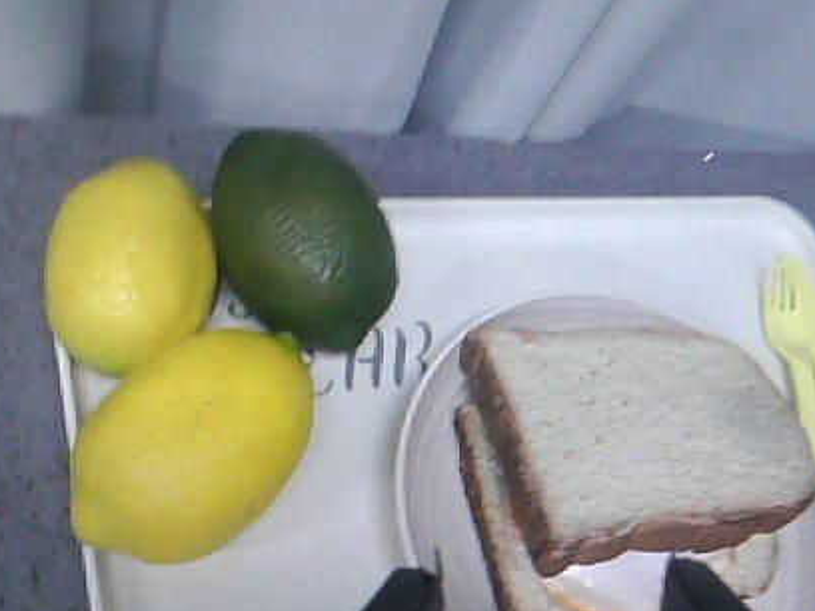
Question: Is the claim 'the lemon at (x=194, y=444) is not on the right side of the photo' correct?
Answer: yes

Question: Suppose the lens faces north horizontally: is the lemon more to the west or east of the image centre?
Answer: west

